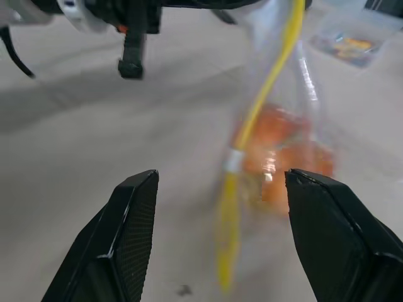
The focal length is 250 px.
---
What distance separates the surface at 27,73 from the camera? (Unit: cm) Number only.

26.4

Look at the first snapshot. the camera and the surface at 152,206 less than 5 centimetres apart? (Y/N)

N

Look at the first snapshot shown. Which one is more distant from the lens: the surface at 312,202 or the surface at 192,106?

surface at 192,106

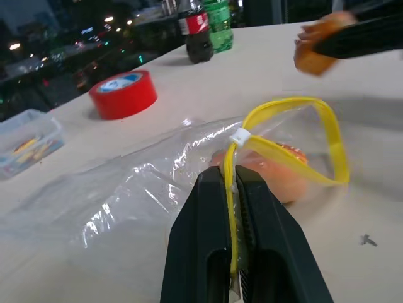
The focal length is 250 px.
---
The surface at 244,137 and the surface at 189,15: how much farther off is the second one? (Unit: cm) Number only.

36.8

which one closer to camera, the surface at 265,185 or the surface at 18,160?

surface at 265,185

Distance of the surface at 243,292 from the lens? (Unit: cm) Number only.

6.7

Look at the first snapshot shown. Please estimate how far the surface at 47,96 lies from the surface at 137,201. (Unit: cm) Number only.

23.0

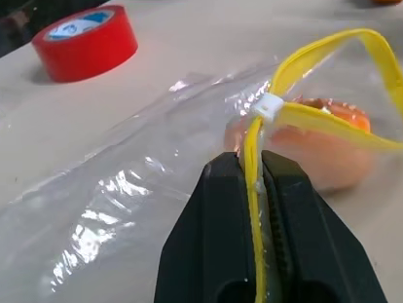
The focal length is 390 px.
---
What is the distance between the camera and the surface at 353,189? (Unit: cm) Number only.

17.8

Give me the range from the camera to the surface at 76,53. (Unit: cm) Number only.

39.5

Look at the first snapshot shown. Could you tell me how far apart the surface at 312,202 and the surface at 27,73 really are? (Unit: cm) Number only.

30.7

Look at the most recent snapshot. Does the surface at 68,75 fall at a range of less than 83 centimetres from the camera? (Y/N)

Y

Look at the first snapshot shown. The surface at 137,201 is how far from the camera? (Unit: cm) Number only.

7.3

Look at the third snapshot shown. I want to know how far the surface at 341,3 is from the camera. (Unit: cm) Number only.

37.0

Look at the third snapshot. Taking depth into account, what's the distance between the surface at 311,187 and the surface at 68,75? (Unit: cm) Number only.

37.7

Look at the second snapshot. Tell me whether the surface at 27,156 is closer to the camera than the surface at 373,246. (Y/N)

N

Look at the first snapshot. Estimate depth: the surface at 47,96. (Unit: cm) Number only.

24.6

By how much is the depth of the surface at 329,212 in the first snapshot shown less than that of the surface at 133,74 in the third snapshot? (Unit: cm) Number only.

30.5

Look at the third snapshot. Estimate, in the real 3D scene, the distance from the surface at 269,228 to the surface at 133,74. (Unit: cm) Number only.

32.1

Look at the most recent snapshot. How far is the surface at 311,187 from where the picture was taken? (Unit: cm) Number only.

7.6

